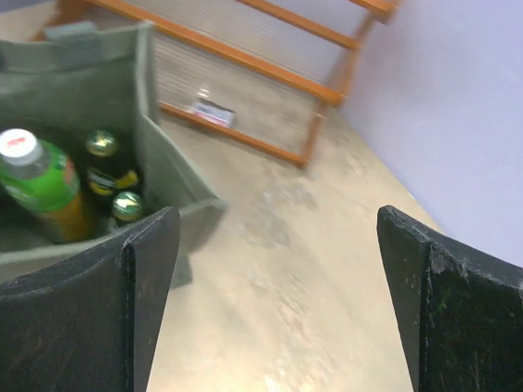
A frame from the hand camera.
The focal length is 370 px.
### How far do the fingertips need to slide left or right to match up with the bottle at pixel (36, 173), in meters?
Just about 0.231 m left.

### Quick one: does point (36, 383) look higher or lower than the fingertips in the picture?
Point (36, 383) is lower in the picture.

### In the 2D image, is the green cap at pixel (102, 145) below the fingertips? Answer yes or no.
No.

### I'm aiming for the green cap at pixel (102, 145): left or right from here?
My answer: left.

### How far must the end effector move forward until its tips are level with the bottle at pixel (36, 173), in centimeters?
Roughly 13.5 cm ahead of the tips.

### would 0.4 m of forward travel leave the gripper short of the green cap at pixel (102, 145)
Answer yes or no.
No.

